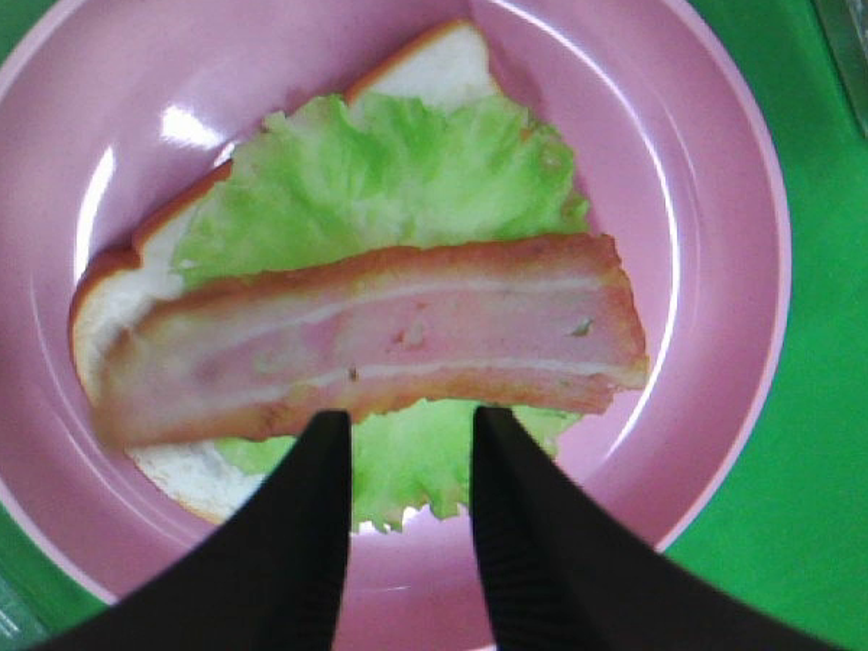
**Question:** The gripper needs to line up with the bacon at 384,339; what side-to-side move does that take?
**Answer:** 0.5 cm to the left, approximately.

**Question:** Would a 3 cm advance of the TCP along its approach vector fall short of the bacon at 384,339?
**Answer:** yes

